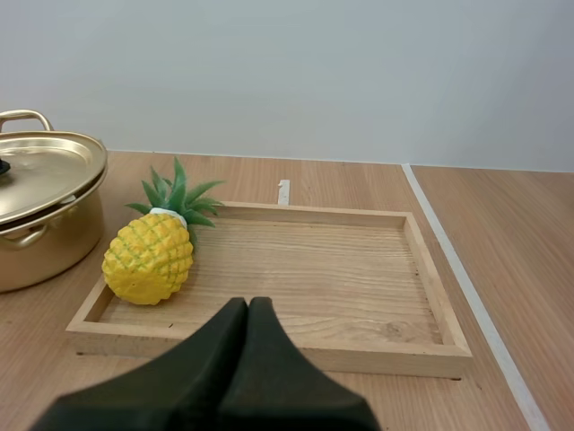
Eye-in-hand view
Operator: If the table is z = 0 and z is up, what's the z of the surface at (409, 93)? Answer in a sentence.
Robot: Its height is 3.8 inches.
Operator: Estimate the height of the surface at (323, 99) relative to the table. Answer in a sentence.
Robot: It's 3.3 inches up.
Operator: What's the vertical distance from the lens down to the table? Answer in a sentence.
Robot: The camera is at 8.6 inches.
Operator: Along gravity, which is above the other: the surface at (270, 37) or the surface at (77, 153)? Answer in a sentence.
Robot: It's the surface at (270, 37).
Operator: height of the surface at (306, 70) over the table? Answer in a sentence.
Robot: Its height is 4.6 inches.
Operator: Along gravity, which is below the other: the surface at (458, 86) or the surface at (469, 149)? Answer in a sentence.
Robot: It's the surface at (469, 149).
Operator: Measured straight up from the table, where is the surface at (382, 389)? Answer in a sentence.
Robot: It's 0.0 inches up.
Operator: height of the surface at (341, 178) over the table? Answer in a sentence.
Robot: Its height is 0.0 inches.
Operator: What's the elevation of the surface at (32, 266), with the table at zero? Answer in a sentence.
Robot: Its height is 1.0 inches.
